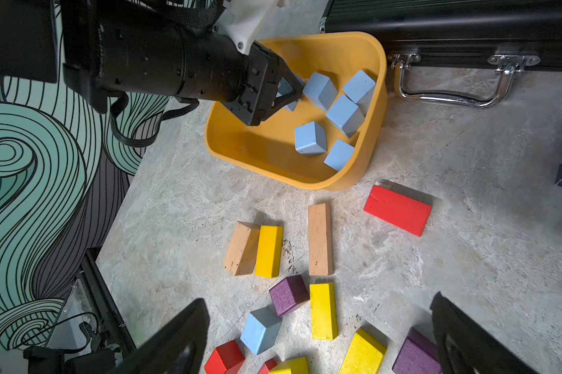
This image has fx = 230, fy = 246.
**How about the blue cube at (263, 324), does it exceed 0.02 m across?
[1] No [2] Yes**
[2]

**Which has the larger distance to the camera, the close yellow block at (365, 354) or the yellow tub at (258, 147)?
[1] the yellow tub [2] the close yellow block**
[1]

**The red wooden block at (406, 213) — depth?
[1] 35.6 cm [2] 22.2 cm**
[2]

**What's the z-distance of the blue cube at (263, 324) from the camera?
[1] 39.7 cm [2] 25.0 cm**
[2]

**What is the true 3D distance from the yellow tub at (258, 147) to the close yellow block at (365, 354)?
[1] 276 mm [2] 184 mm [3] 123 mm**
[1]

